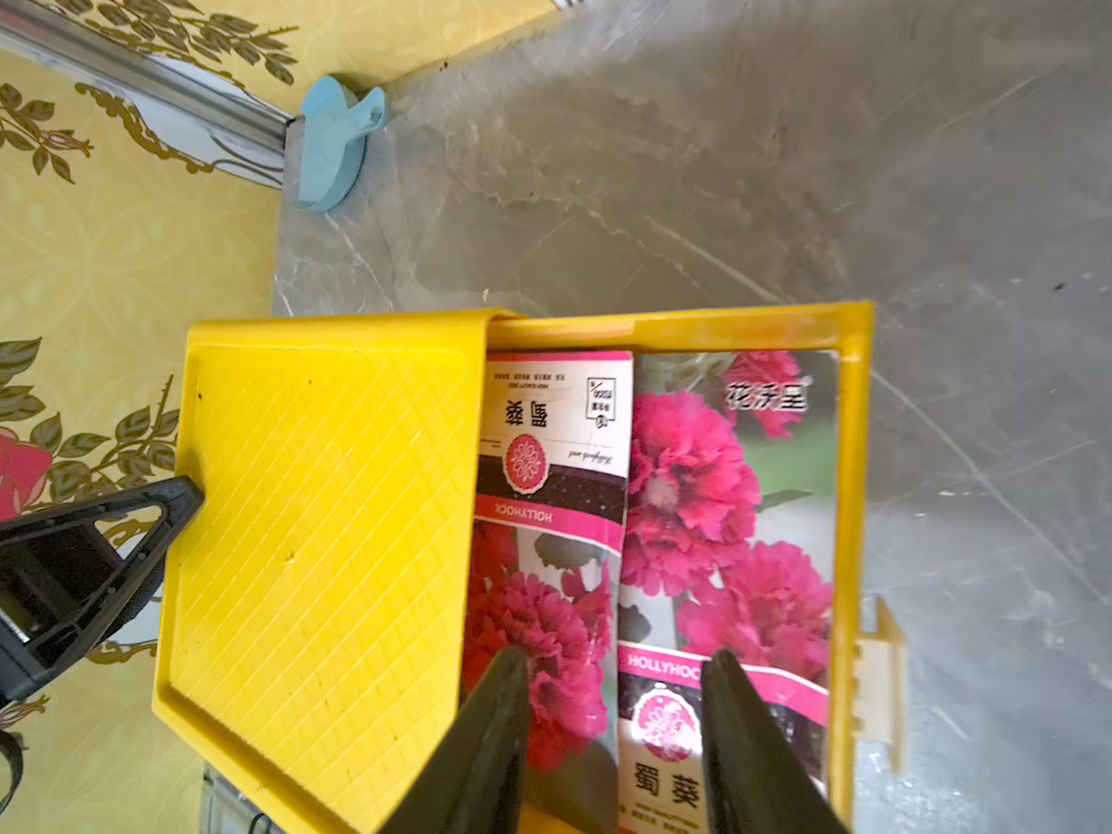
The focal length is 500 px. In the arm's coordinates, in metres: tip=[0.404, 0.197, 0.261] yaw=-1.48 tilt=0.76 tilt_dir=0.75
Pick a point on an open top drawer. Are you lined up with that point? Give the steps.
Open top drawer: at (853, 485)
Spot straight below the gripper: (738, 574)
Error right in the image ≈ 0.039 m
Error up in the image ≈ 0.031 m
Image right, in the arm's axes = (cos(yaw), sin(yaw)) = (cos(-1.48), sin(-1.48)) = (0.091, -0.996)
Image up, in the arm's axes = (-sin(yaw), cos(yaw)) = (0.996, 0.091)
Move = error right × image right + error up × image up = 0.039 × (0.091, -0.996) + 0.031 × (0.996, 0.091) = (0.034, -0.036) m
New position = tip + move = (0.404, 0.197) + (0.034, -0.036) = (0.438, 0.161) m
Distance to move = √(0.034² + (-0.036)²) = 0.050 m
Lined up (within 0.02 m)? 0.050 ≥ 0.02, so no
